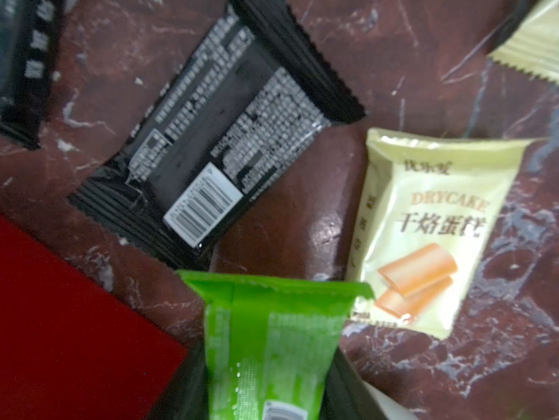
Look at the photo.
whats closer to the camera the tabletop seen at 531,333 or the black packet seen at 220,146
the black packet
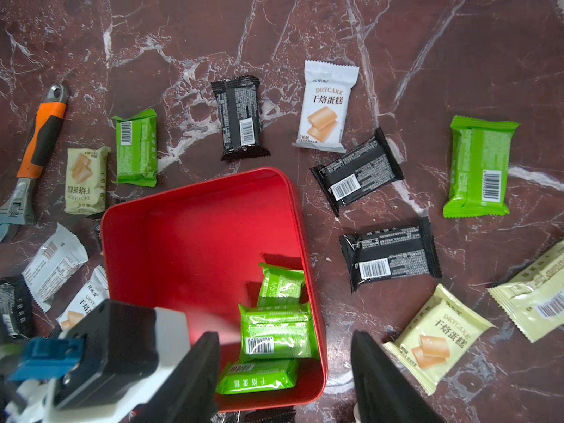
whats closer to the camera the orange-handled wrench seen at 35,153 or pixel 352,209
pixel 352,209
